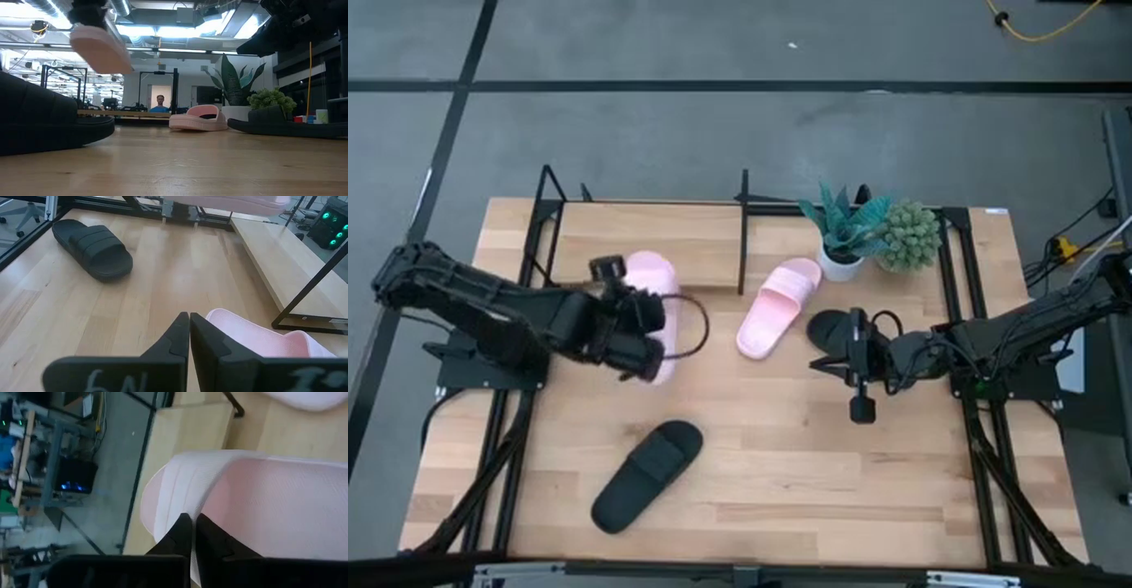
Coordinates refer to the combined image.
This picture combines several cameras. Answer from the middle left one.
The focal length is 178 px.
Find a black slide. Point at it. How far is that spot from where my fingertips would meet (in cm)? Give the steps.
Where the fingertips would meet: pixel (192, 322), depth ≈ 10.9 cm
Black slide: pixel (93, 247), depth ≈ 33.5 cm
Ahead = object depth − fingertip depth = 33.5 − 10.9 = 22.6 cm
Right of the fingertips ≈ -16.5 cm
Down from the fingertips ≈ -10.2 cm
Total distance = √(ahead² + right² + down²) = √(22.6² + (-16.5)² + (-10.2)²) = 29.8 cm
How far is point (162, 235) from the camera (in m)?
0.51
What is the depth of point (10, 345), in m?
0.23
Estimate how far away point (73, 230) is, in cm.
40.1
